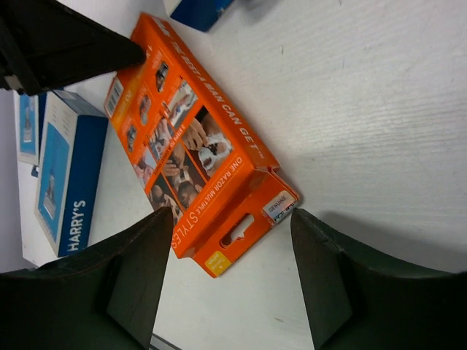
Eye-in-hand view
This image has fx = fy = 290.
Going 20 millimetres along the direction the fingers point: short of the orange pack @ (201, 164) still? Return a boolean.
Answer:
True
